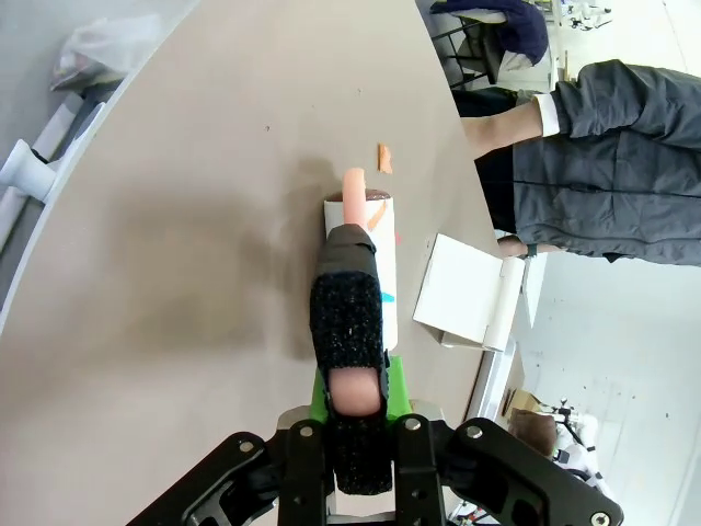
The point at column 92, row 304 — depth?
13.4 cm
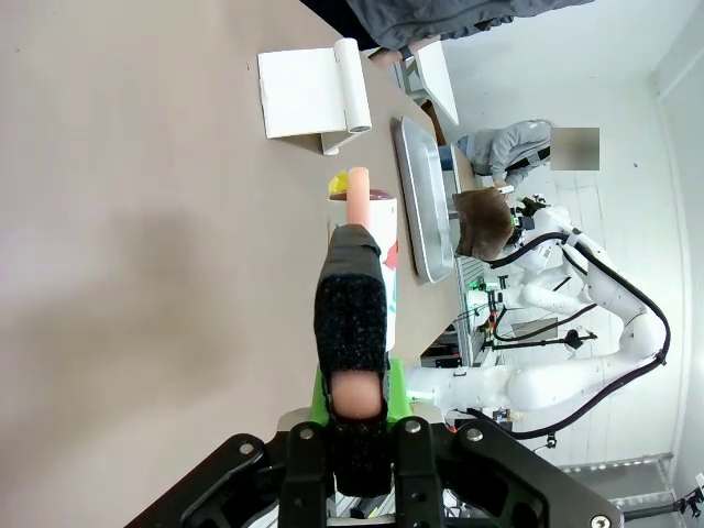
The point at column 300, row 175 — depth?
44.0 cm
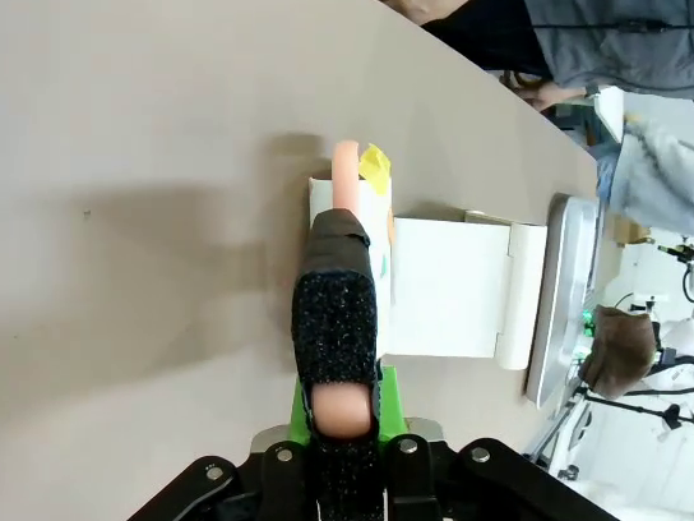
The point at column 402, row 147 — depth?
31.2 cm
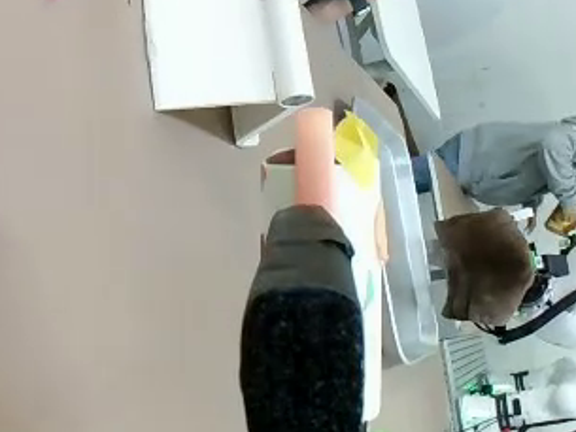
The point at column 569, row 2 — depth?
336.6 cm
